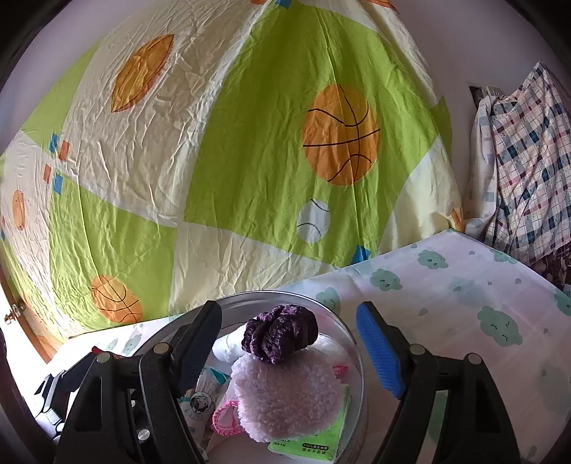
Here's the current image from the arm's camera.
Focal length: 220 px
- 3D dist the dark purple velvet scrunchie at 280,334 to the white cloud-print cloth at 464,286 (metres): 0.254
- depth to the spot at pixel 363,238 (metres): 0.370
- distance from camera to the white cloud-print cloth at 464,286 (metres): 0.218
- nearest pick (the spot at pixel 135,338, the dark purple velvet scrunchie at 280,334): dark purple velvet scrunchie at 280,334
